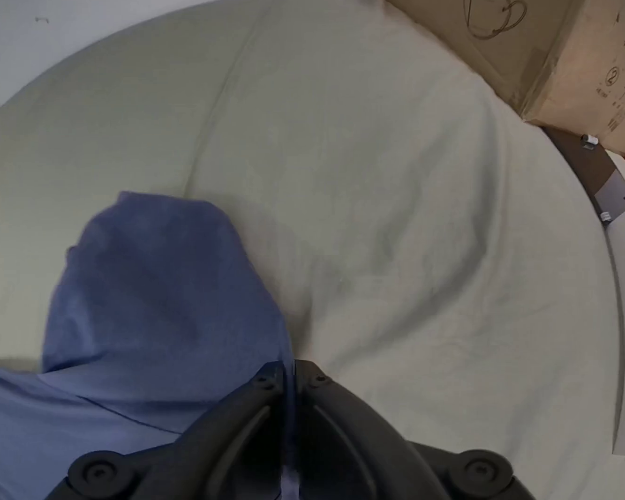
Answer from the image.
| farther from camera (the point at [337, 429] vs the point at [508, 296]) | the point at [508, 296] |
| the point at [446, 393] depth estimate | 135 mm |
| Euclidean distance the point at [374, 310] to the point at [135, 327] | 142 mm |
